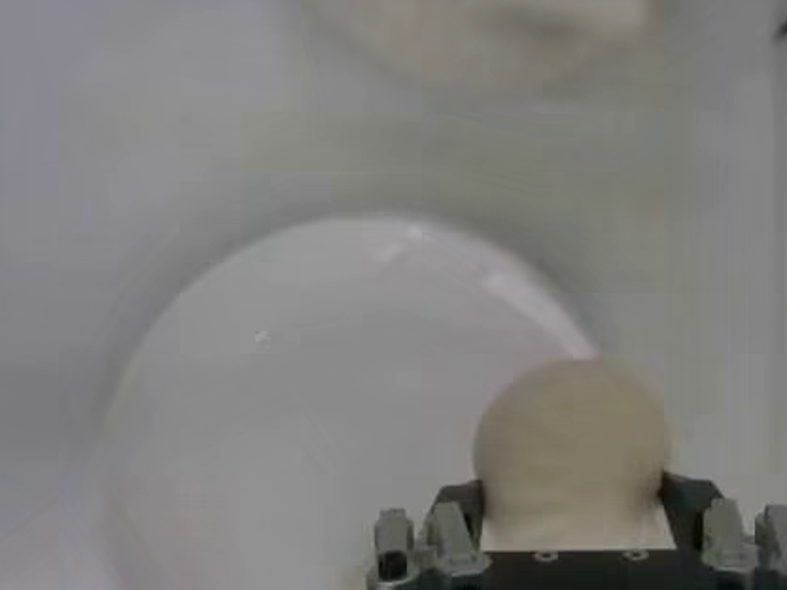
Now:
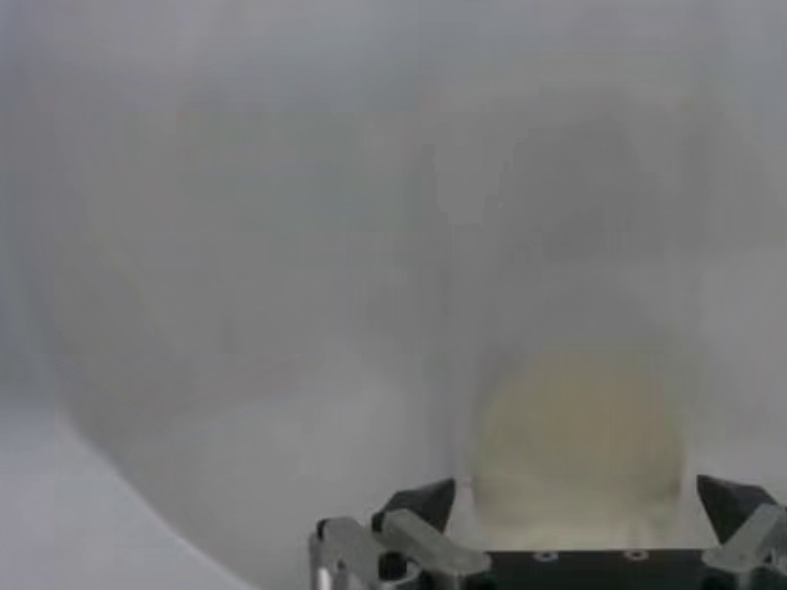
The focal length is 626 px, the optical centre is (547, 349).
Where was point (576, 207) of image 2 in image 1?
[410, 470]
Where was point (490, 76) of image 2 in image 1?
[367, 401]
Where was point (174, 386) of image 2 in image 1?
[167, 568]
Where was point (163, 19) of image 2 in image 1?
[195, 379]
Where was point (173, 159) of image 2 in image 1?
[187, 447]
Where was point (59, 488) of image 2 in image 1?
out of view
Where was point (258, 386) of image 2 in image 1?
[213, 569]
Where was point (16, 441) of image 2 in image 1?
out of view
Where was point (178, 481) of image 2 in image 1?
out of view
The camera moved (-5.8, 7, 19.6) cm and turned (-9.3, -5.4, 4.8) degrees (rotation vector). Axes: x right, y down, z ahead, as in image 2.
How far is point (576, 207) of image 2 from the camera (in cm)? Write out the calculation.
Same point in image 1: (410, 470)
Lens distortion: small
With the camera's turn undone = (410, 470) rotated by (9.3, 5.4, -4.8) degrees = (479, 374)
Disparity in y = 374 - 207 = 167 px
Pixels from centre = 374 - 349 = 25 px
Depth = (focal length * move down - pixels from centre * move ahead) / disparity = (626 * 7 - 25 * 19.6) / 167 = (4382 - 490) / 167 = 3892 / 167 = 23.3 cm
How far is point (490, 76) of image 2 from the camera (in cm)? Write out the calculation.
Same point in image 1: (367, 401)
Lens distortion: small
With the camera's turn undone = (367, 401) rotated by (9.3, 5.4, -4.8) degrees = (430, 311)
Disparity in y = 311 - 76 = 235 px
Pixels from centre = 311 - 349 = -38 px
Depth = (focal length * move down - pixels from centre * move ahead) / disparity = (626 * 7 - (-38) * 19.6) / 235 = (4382 - (-744.8)) / 235 = 5126.8 / 235 = 21.8 cm
